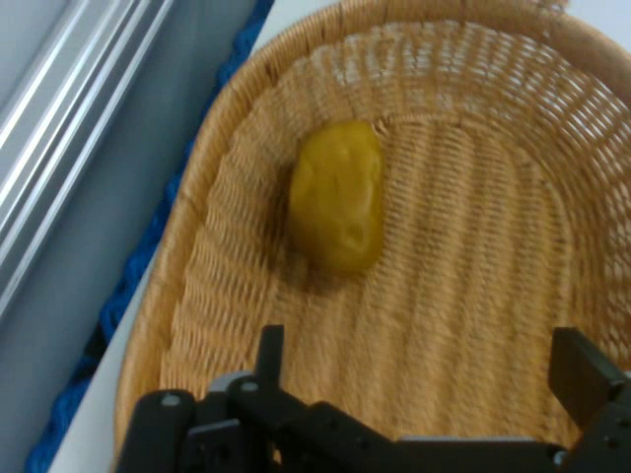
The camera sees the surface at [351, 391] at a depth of 34cm.
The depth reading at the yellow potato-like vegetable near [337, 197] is 33cm.
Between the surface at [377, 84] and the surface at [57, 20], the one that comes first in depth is the surface at [377, 84].
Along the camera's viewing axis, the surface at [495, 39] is 37cm out.
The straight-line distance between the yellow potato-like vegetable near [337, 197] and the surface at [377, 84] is 11cm.
